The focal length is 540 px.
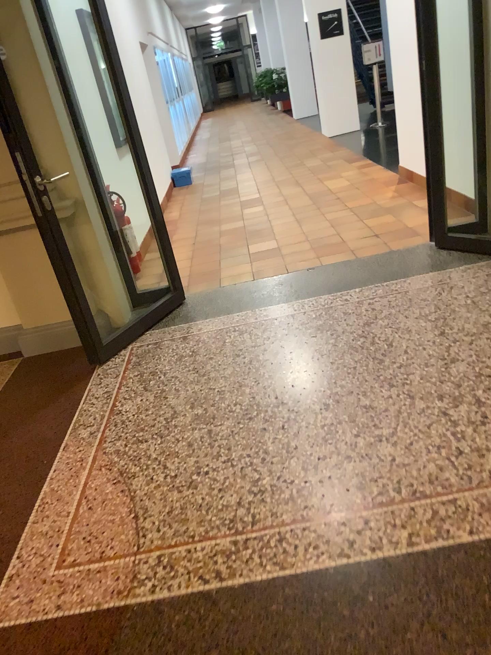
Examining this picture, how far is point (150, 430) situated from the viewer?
2.42 m

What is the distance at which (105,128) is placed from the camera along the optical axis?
4570mm

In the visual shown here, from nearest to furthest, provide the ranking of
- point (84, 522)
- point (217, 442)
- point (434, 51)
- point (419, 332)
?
point (84, 522) → point (217, 442) → point (419, 332) → point (434, 51)

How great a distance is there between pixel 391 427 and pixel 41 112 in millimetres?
2506

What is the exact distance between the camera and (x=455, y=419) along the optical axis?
2.05 meters

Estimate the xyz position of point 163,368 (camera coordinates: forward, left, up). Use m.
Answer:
(2.94, 0.44, -0.26)

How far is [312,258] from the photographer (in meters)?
4.03

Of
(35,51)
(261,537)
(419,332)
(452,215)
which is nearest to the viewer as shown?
(261,537)

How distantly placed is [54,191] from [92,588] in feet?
7.45

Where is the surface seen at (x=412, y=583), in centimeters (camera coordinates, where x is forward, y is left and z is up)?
(148, -46, -71)

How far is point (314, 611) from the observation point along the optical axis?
4.78ft

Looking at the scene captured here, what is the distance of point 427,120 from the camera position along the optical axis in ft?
11.2

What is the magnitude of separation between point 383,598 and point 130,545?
32.8 inches

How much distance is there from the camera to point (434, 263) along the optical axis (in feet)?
11.5

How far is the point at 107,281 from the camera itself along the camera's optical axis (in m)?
3.52

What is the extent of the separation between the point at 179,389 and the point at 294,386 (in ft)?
1.94

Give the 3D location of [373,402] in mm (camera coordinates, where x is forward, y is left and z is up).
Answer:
(2277, -540, -340)

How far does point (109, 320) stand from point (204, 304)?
0.62m

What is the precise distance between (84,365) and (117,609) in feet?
5.84

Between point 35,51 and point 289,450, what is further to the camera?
point 35,51

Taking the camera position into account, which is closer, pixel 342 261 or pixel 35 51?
pixel 35 51

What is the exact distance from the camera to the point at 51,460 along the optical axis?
2371 millimetres

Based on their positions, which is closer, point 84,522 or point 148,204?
point 84,522
